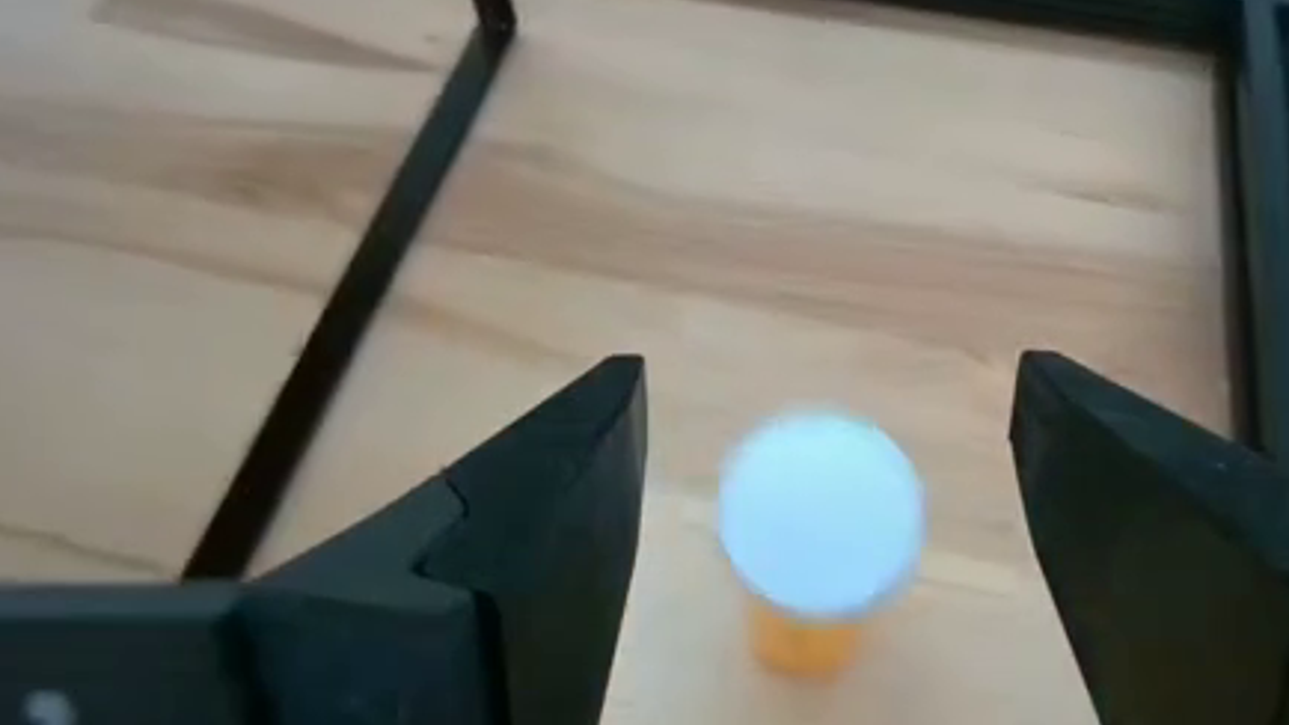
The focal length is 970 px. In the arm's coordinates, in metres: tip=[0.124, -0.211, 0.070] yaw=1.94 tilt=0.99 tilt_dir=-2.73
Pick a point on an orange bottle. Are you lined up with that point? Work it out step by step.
Orange bottle: pixel (815, 539)
Where the gripper would land, going straight down: (831, 473)
Offset right in the image: about -0.003 m
Offset up in the image: about -0.008 m
Image right, in the arm's axes = (cos(yaw), sin(yaw)) = (cos(1.94), sin(1.94)) = (-0.361, 0.933)
Image up, in the arm's axes = (-sin(yaw), cos(yaw)) = (-0.933, -0.361)
Move = offset right * image right + offset up * image up = -0.003 * (-0.361, 0.933) + (-0.008) * (-0.933, -0.361) = (0.009, 0.000) m
Target = tip + move = (0.124, -0.211) + (0.009, 0.000) = (0.133, -0.211) m
Length of the move = sqrt(0.009^2 + 0.000^2) = 0.009 m
Lined up (within 0.02 m)? 0.009 < 0.02, so yes
